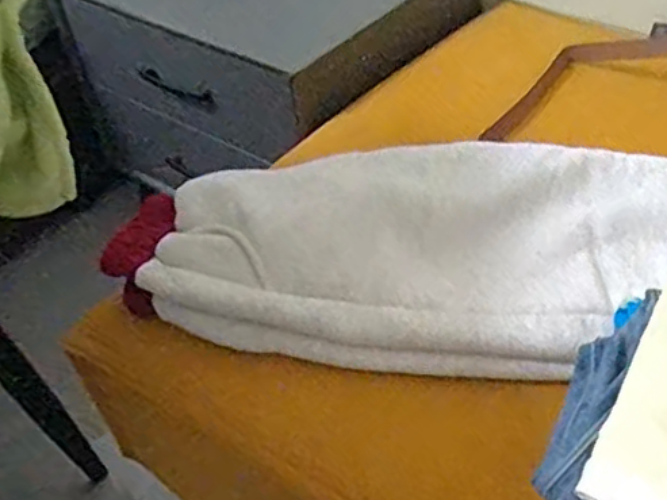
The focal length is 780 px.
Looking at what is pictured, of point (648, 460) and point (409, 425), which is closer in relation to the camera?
point (648, 460)

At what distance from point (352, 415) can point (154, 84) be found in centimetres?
57.7

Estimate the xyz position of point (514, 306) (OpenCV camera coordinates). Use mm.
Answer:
(141, 42, 590)

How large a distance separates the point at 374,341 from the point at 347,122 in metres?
0.368

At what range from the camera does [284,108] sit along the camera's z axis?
1.035 metres

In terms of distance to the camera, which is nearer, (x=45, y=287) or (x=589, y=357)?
(x=589, y=357)

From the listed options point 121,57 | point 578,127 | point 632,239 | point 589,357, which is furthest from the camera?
point 121,57

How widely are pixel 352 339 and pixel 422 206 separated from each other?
134mm

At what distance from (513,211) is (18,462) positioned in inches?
26.00

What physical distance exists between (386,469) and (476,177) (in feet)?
0.849

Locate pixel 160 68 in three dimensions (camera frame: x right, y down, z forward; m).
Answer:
(-0.214, -0.233, 1.004)

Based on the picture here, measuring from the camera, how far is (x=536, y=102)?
81.6 cm

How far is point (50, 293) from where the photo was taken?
3.891 feet

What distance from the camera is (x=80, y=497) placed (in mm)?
1016

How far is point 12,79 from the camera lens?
1.824 feet

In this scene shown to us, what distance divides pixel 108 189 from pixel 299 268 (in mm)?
567

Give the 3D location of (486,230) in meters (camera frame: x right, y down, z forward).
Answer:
(0.132, -0.017, 0.652)

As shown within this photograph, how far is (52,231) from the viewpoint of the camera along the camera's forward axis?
1.132m

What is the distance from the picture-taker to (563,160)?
695 millimetres

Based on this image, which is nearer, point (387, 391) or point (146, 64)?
point (387, 391)

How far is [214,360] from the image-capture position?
0.651 metres

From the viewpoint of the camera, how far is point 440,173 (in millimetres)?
690

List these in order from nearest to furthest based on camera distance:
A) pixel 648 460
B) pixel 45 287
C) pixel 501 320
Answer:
pixel 648 460 → pixel 501 320 → pixel 45 287
